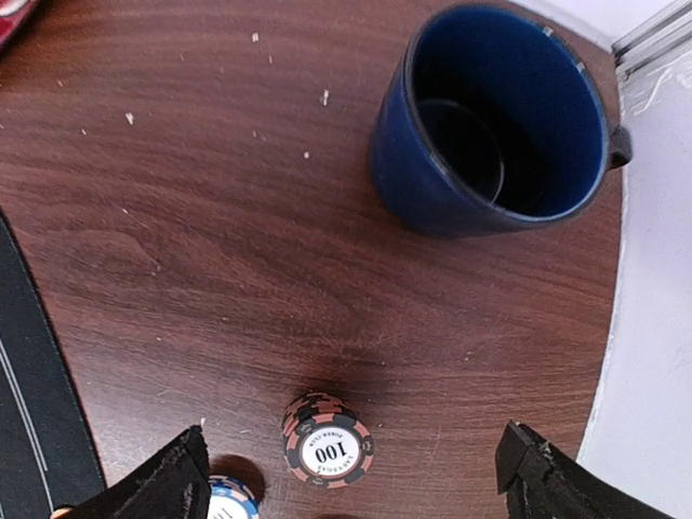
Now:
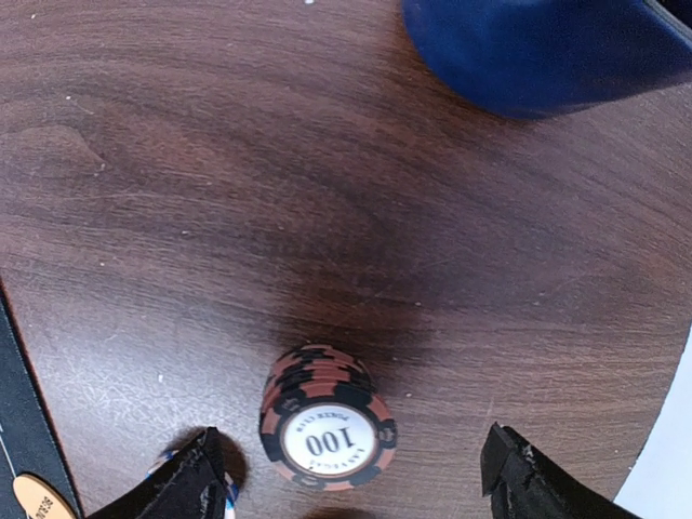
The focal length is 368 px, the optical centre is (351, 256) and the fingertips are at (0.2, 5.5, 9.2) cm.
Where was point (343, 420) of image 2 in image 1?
[339, 437]
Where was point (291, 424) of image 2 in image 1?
[306, 441]
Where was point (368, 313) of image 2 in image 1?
[350, 370]
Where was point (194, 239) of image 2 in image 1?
[231, 323]
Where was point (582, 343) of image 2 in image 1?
[504, 384]
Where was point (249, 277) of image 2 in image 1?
[270, 349]
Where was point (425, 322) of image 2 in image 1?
[388, 375]
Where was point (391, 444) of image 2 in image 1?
[370, 452]
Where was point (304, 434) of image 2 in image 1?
[314, 447]
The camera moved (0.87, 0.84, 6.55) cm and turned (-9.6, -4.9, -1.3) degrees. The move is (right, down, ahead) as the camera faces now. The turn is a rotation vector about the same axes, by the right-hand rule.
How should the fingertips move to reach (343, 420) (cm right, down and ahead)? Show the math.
In image 1: (339, 437)
Lens distortion: too large to triangulate
Estimated depth ≈ 9.6 cm
Right of the camera ≈ -0.2 cm
Down from the camera ≈ 4.6 cm
Offset = (right, down, depth) − fingertips = (-0.2, 4.6, 9.6) − (0.2, 5.5, 9.2) = (-0.4, -0.9, 0.4) cm
Is that point where the fingertips would close? maybe
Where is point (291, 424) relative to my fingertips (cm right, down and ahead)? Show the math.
In image 1: (306, 441)
Lens distortion: too large to triangulate
Estimated depth ≈ 9.5 cm
Right of the camera ≈ -1.7 cm
Down from the camera ≈ 4.7 cm
Offset = (right, down, depth) − fingertips = (-1.7, 4.7, 9.5) − (0.2, 5.5, 9.2) = (-1.9, -0.8, 0.3) cm
Is that point where the fingertips would close? maybe
